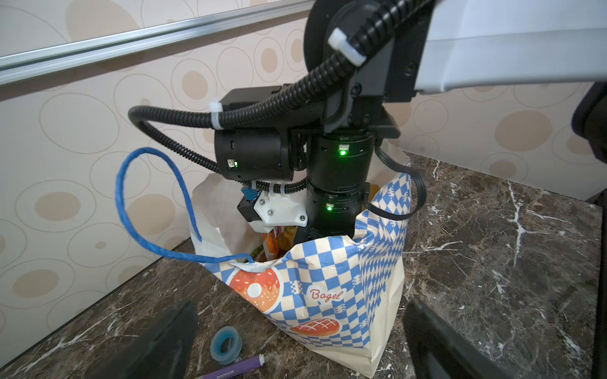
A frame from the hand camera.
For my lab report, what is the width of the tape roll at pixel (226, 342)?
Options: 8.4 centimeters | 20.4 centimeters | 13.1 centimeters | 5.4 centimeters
5.4 centimeters

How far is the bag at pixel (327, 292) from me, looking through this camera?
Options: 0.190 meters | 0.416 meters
0.190 meters

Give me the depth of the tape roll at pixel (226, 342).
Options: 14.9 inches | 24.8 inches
14.9 inches

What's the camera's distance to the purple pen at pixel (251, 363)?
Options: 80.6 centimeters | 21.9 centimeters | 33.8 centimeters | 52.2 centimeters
33.8 centimeters

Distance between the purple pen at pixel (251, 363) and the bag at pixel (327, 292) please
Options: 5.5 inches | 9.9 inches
9.9 inches

